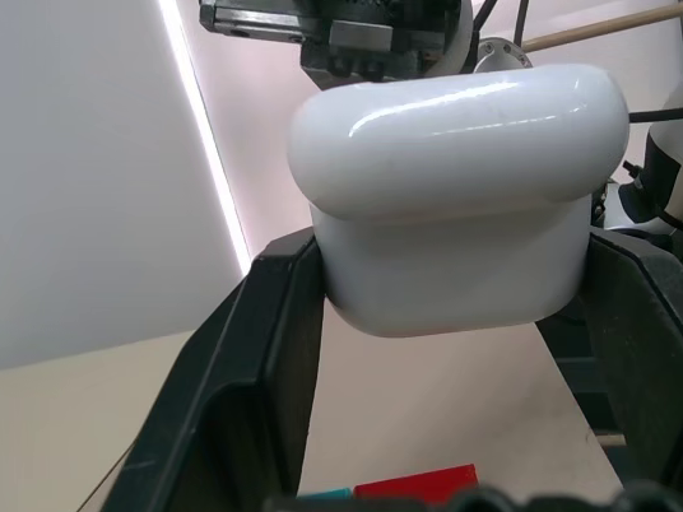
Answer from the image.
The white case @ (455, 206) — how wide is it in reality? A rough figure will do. 5 centimetres.
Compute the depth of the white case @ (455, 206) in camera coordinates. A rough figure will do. 7 centimetres.
